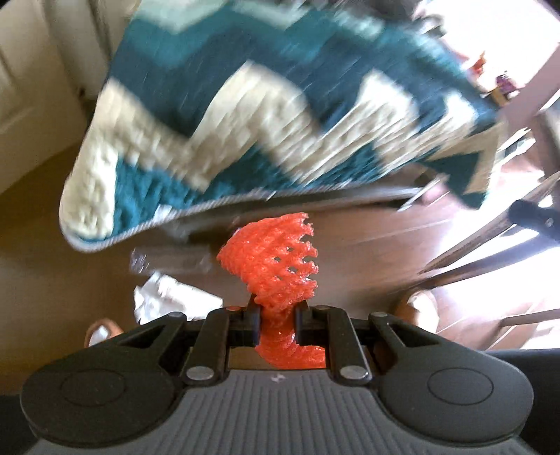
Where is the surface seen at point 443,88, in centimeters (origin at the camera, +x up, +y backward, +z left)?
(21.7, -28.9, -25.3)

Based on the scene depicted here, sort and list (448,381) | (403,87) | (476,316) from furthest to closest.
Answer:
1. (476,316)
2. (403,87)
3. (448,381)

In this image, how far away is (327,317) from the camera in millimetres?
97

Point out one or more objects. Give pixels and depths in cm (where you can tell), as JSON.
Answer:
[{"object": "crumpled white paper sheet", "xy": [168, 298], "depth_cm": 48.7}, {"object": "orange foam fruit-net sleeve", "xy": [277, 266]}, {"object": "blurred clear plastic wrapper", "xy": [168, 259]}]

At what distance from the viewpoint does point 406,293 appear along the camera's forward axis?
55.9 cm

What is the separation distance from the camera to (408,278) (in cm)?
57.3

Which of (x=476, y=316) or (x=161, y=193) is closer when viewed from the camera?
(x=161, y=193)

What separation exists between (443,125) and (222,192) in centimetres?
34.3

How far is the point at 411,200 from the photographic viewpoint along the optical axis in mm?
617

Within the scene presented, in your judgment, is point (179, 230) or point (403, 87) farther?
point (179, 230)

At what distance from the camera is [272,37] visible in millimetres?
268

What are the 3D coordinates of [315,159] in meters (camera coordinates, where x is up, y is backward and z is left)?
(0.092, -0.321, -0.050)

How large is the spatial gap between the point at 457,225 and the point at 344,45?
0.627 meters

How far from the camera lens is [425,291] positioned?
554mm

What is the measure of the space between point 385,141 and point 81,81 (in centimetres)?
79.8

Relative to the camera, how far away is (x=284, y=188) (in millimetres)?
378

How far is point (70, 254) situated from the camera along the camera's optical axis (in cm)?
49.5

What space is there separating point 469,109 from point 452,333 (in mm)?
550
